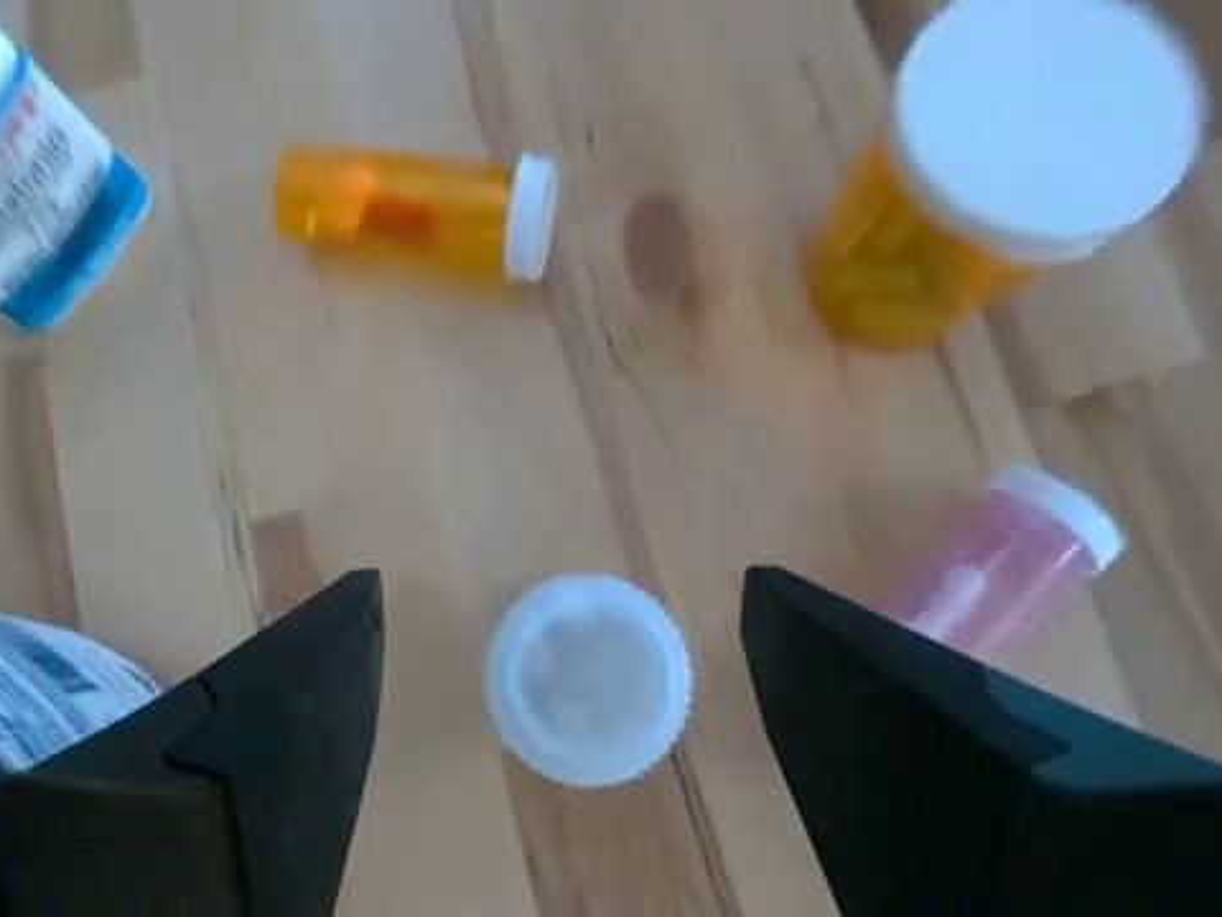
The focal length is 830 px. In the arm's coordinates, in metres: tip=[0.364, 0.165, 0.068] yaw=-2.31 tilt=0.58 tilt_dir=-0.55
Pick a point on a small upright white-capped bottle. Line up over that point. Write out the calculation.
Small upright white-capped bottle: at (589, 673)
Where the gripper would land: (583, 606)
Offset right in the picture ~ 0.001 m
Offset up in the picture ~ -0.010 m
Picture right, in the arm's axes = (cos(yaw), sin(yaw)) = (cos(-2.31), sin(-2.31)) = (-0.674, -0.739)
Picture up, in the arm's axes = (-sin(yaw), cos(yaw)) = (0.739, -0.674)
Move = offset right * picture right + offset up * picture up = 0.001 * (-0.674, -0.739) + (-0.010) * (0.739, -0.674) = (-0.008, 0.006) m
Goal = tip + move = (0.364, 0.165) + (-0.008, 0.006) = (0.356, 0.171) m
Length of the move = sqrt((-0.008)**2 + 0.006**2) = 0.010 m
Lined up before the move (within 0.02 m)? 0.010 < 0.02, so yes
